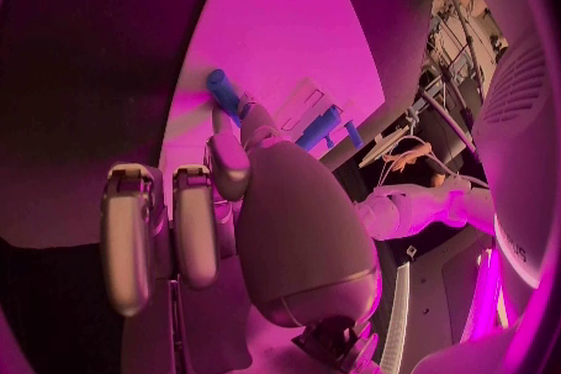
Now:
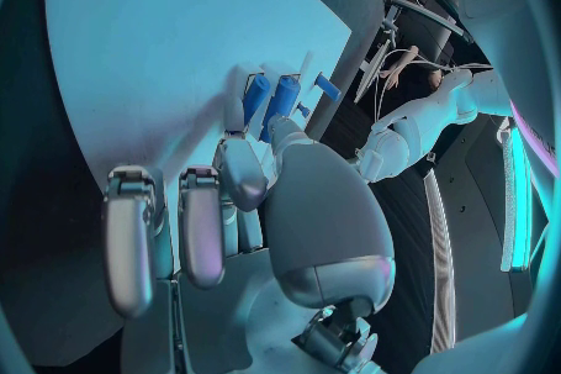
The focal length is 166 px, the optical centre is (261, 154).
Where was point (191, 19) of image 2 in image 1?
[306, 25]
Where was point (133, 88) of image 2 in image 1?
[252, 38]
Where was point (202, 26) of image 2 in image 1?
[308, 35]
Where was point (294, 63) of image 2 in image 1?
[338, 100]
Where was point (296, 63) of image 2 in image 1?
[340, 101]
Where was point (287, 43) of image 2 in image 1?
[342, 83]
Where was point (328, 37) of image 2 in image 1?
[367, 96]
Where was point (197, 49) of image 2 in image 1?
[298, 47]
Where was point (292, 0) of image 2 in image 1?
[359, 55]
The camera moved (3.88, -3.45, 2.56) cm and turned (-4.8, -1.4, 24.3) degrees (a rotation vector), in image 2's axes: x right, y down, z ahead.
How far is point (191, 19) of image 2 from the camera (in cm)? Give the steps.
Match in image 1: (306, 25)
Lens distortion: too large to triangulate
Estimated depth ≈ 7.7 cm
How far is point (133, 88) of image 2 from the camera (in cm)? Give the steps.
Match in image 1: (252, 38)
Lens distortion: too large to triangulate
Estimated depth ≈ 7.2 cm
